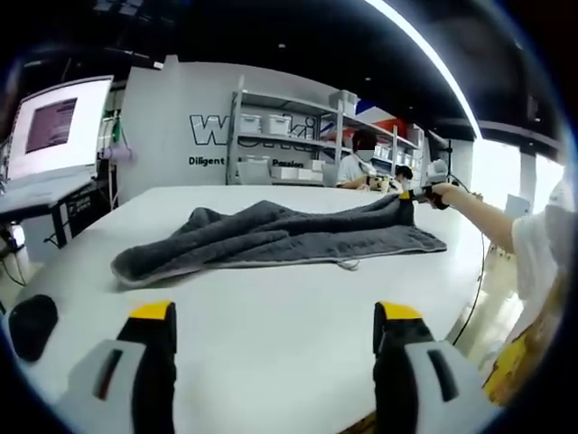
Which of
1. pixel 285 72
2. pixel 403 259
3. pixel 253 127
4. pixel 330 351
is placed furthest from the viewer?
pixel 285 72

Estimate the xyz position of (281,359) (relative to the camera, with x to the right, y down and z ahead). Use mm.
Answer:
(-1, 112, 121)

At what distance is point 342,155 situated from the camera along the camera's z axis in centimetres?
315.1

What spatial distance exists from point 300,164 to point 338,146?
2.524ft

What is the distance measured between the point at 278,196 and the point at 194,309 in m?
0.71

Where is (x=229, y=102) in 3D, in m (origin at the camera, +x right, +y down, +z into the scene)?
(-0.784, -1.710, 2.382)

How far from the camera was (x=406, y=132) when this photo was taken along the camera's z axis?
4154 mm

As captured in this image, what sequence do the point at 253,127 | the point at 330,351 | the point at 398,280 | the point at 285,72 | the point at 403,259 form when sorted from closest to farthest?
the point at 330,351 → the point at 398,280 → the point at 403,259 → the point at 253,127 → the point at 285,72

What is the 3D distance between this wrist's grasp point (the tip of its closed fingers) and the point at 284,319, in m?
0.07

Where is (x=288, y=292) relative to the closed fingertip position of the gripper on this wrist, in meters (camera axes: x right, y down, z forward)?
(0.009, 0.037, 0.087)

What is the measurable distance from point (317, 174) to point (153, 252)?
2631mm

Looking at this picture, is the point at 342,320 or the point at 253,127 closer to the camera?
the point at 342,320

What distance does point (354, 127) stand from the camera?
10.564 ft

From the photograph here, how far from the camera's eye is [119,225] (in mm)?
346

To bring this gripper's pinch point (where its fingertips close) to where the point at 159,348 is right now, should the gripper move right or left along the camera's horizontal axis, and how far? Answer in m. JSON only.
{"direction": "left", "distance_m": 0.050}

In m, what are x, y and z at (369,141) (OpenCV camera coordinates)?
(0.863, -0.755, 1.637)

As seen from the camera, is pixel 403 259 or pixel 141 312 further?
pixel 403 259

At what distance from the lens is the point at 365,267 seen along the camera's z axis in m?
0.28

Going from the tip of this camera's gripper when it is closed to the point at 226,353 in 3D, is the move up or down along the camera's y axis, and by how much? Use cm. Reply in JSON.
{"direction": "down", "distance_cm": 5.9}

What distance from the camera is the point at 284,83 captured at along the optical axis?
8.576 ft

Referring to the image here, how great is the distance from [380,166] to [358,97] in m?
1.63

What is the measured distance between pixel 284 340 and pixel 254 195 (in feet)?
2.37

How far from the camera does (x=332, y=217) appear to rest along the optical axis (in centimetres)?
40.0

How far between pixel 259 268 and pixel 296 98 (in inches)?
128.95

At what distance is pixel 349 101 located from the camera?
2.52 meters

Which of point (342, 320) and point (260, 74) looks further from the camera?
point (260, 74)

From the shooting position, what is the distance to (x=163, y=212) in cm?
49.0
